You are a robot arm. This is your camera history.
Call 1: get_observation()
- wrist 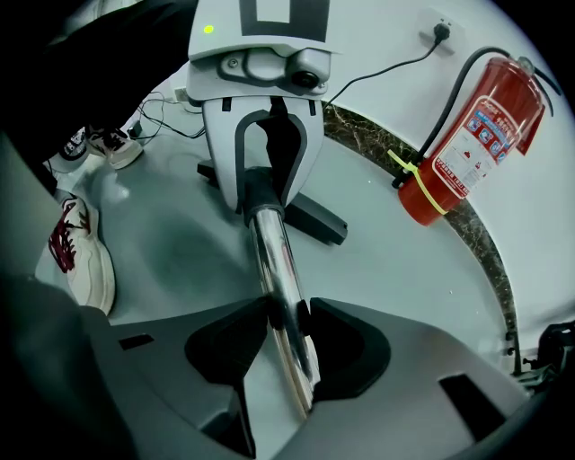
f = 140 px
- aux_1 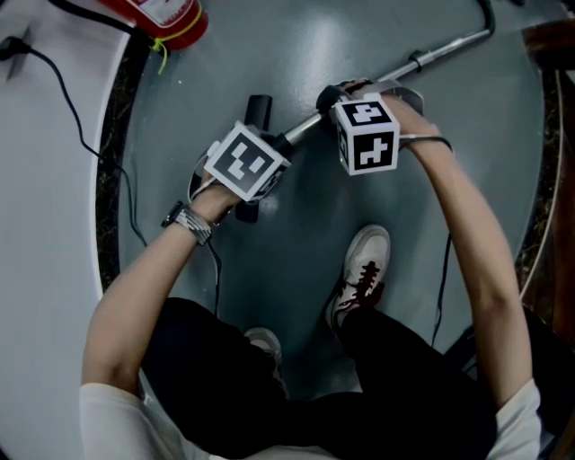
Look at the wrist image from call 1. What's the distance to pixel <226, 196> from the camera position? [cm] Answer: 11 centimetres
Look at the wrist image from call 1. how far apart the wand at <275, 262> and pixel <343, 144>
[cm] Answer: 42 centimetres
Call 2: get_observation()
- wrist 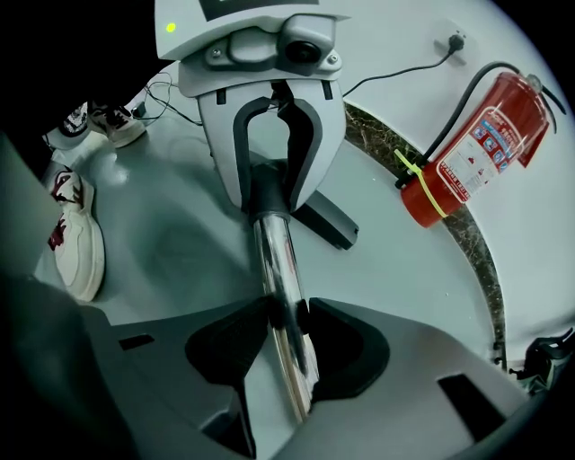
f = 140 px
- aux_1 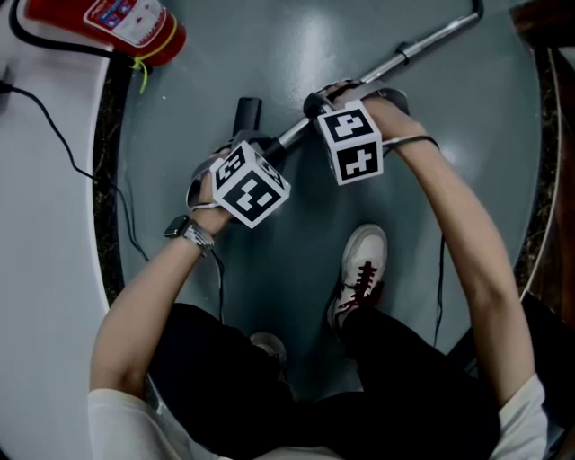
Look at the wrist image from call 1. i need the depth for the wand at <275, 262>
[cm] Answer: 11 centimetres
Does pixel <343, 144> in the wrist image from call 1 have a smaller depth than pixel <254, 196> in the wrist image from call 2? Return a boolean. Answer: False
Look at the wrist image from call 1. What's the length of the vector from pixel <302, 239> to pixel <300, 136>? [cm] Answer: 14 centimetres
